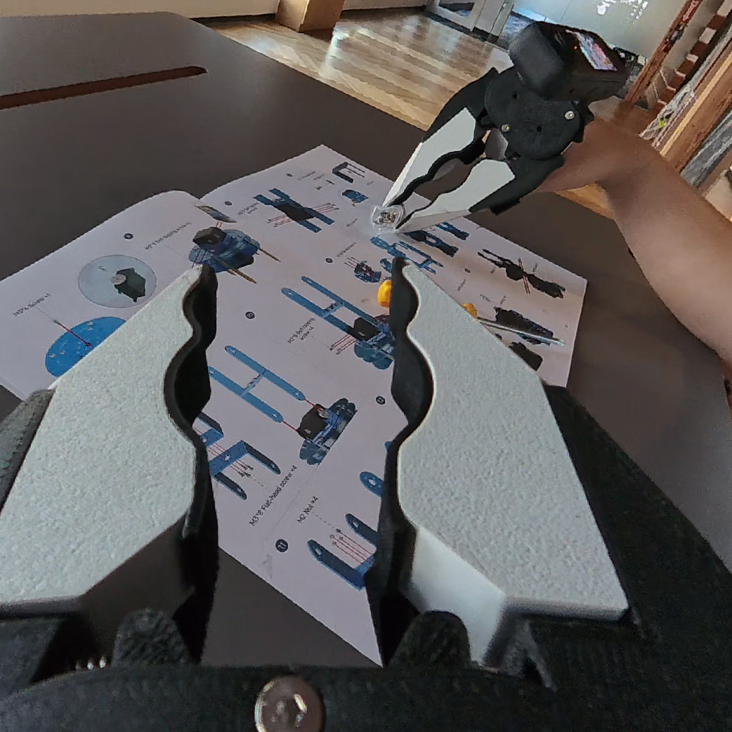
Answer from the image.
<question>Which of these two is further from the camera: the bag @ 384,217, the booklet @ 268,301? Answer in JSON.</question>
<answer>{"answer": "bag"}</answer>
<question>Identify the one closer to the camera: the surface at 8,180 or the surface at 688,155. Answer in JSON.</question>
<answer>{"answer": "surface at 8,180"}</answer>
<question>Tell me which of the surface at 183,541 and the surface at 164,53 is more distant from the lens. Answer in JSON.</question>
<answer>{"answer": "surface at 164,53"}</answer>
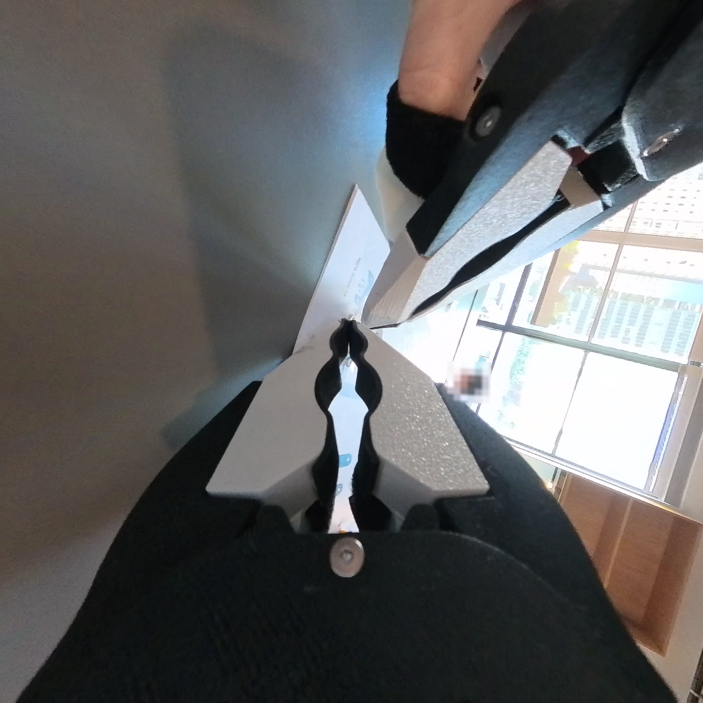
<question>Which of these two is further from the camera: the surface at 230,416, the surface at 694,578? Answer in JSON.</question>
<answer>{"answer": "surface at 694,578"}</answer>
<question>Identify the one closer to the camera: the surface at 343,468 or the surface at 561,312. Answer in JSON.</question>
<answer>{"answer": "surface at 343,468"}</answer>
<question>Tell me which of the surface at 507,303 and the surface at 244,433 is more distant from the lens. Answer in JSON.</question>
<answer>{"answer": "surface at 507,303"}</answer>
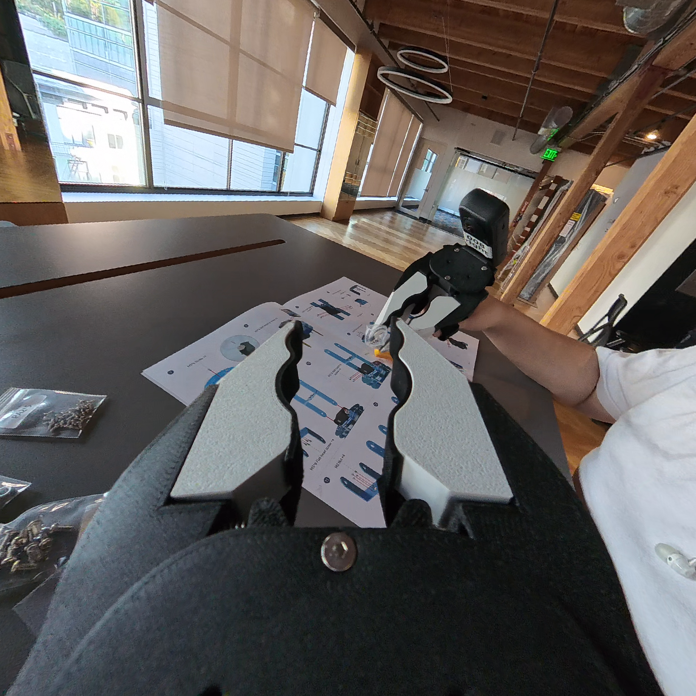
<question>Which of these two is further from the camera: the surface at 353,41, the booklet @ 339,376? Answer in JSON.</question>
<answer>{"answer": "surface at 353,41"}</answer>
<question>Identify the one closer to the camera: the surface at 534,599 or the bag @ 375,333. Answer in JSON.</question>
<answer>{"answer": "surface at 534,599"}</answer>
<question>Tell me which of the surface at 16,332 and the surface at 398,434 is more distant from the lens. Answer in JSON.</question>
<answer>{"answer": "surface at 16,332"}</answer>
